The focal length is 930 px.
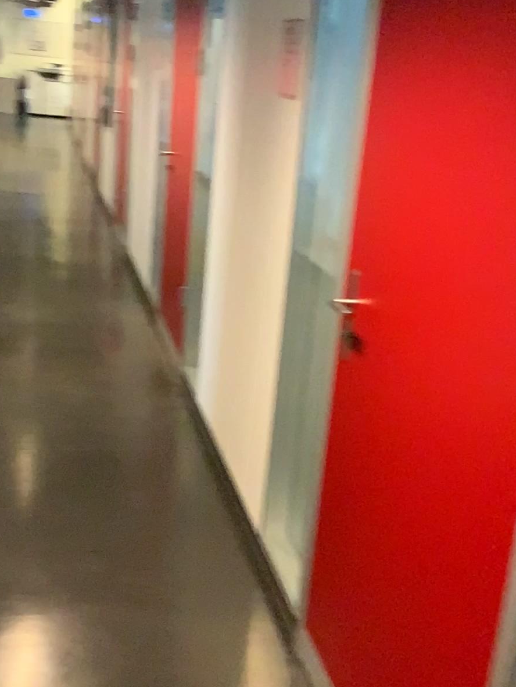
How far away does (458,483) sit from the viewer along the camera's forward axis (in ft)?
5.55

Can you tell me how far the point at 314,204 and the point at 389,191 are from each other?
0.72m

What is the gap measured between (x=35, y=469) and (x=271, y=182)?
4.74ft

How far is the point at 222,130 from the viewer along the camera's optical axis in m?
3.37

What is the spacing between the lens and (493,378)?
1.55m

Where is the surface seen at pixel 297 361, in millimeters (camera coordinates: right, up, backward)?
(114, -50, -2701)

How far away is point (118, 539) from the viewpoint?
10.3ft

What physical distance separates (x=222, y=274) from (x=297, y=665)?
55.8 inches

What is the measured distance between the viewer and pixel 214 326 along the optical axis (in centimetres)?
342

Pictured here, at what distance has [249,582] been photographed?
2937 mm

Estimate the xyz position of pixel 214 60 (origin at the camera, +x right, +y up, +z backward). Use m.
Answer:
(-0.16, 1.07, -3.49)

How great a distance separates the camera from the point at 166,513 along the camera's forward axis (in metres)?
3.34

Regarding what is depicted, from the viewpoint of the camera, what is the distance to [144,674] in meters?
2.46

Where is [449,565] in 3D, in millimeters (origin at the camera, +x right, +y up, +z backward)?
(355, -411, -1722)

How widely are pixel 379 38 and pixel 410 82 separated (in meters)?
0.12

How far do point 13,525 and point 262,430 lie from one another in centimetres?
92

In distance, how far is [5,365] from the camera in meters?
4.65
